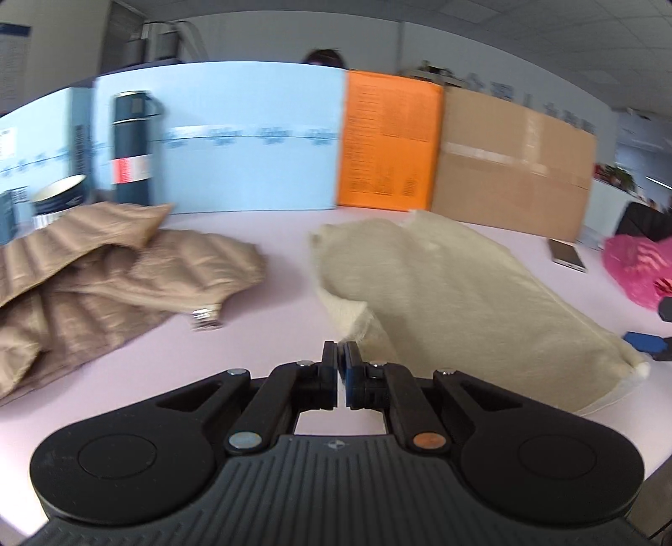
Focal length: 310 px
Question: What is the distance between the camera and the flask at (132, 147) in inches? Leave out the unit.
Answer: 14.7

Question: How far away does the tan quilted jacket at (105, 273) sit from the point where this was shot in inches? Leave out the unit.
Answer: 9.7

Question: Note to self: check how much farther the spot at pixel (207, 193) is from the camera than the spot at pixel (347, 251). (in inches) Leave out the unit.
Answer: 5.2

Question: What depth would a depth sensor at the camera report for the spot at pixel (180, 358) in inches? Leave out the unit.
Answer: 8.0

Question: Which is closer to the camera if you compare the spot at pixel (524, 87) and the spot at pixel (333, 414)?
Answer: spot at pixel (333, 414)

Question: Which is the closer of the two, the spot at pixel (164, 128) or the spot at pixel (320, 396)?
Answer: spot at pixel (320, 396)

